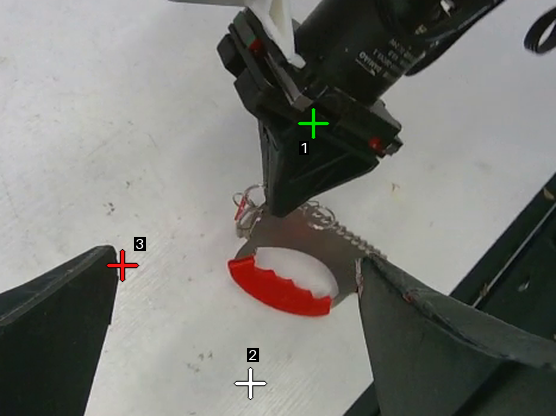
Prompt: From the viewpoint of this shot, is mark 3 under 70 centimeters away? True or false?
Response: true

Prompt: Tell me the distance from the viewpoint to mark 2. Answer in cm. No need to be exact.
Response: ~39 centimeters

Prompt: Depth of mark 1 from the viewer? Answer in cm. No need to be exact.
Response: ~24 centimeters

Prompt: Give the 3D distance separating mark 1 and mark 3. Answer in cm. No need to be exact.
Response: ~23 centimeters

